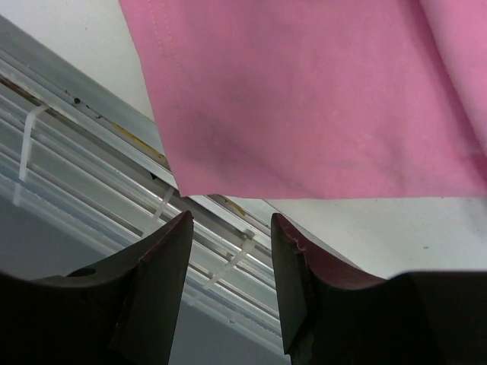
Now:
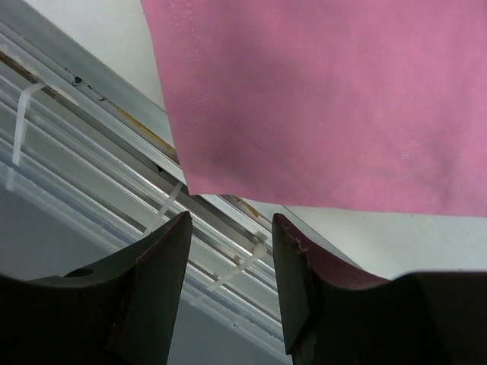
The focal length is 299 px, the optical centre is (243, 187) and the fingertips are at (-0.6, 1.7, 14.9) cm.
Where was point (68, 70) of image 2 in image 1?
[68, 92]
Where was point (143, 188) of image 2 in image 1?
[139, 194]
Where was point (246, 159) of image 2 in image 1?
[228, 160]
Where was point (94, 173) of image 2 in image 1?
[94, 184]
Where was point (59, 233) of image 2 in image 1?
[62, 243]
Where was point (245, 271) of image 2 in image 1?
[236, 267]
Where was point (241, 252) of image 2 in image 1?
[231, 248]
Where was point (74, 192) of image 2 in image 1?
[76, 203]
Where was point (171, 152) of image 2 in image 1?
[163, 160]
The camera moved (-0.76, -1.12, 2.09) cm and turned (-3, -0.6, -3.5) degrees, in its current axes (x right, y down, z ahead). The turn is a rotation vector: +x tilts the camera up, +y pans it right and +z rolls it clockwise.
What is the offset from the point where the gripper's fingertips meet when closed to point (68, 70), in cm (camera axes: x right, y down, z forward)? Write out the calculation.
Match in image 1: (68, 92)
Lens distortion: small
With the camera's turn undone = (68, 92) rotated by (3, 0.6, 3.5) degrees = (76, 64)
Shift in x = 76 − 68 = 8 px, too small to triangulate
Depth by eye ≈ 15.5 cm
Right of the camera = (x − centre x) × depth ÷ focal length = (68 − 243) × 15.5 ÷ 299 = -9.1 cm
Down from the camera = (y − centre y) × depth ÷ focal length = (70 − 187) × 15.5 ÷ 299 = -6.1 cm
From the fingertips = (right, down, depth) − fingertips = (-9.1, -6.1, 15.5) − (-0.6, 1.7, 14.9) = (-8.5, -7.8, 0.6) cm
Would the fingertips close on that exact spot? no
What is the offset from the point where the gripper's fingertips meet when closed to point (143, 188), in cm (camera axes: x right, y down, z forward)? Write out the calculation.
Match in image 1: (139, 194)
Lens distortion: small
With the camera's turn undone = (139, 194) rotated by (3, 0.6, 3.5) degrees = (143, 172)
Shift in y = 172 − 188 = -16 px
Pixels from centre = 172 − 187 = -15 px
Depth = (focal length × move down − pixels from centre × move ahead) ÷ shift = (299 × (-1.12) − (-15) × 2.09) ÷ (-16) = (-334.88 − (-31.35)) ÷ (-16) = -303.53 ÷ (-16) = 19.0 cm
Right of the camera = (x − centre x) × depth ÷ focal length = (143 − 243) × 19.0 ÷ 299 = -6.4 cm
Down from the camera = (y − centre y) × depth ÷ focal length = (188 − 187) × 19.0 ÷ 299 = 0.1 cm
From the fingertips = (right, down, depth) − fingertips = (-6.4, 0.1, 19.0) − (-0.6, 1.7, 14.9) = (-5.8, -1.6, 4.1) cm
Would the fingertips close on that exact spot? no
